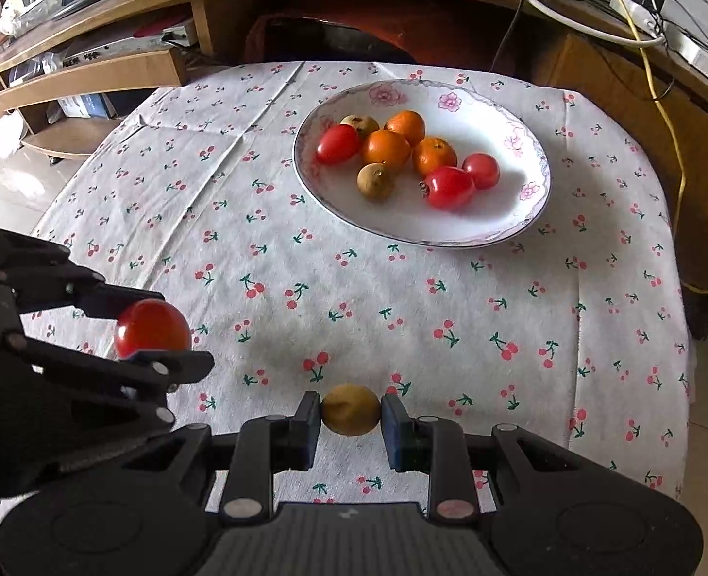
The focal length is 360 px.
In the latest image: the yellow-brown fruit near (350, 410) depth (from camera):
13.4 cm
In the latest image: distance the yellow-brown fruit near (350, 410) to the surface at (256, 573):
9.7 cm
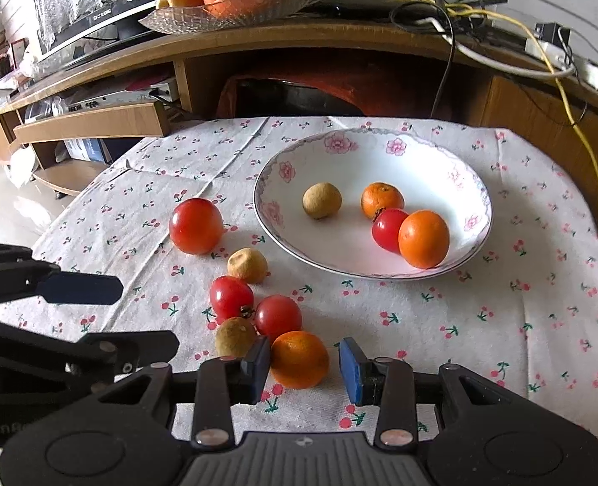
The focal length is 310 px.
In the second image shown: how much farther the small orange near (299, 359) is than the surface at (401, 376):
4.6 cm
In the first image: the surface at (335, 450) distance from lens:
17.6 cm
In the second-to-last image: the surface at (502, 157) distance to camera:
25.7 cm
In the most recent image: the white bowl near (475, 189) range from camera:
22.2 cm
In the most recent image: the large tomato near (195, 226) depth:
22.0 cm
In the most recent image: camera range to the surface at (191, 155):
35.5 cm
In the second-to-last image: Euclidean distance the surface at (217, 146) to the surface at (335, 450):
26.8 cm
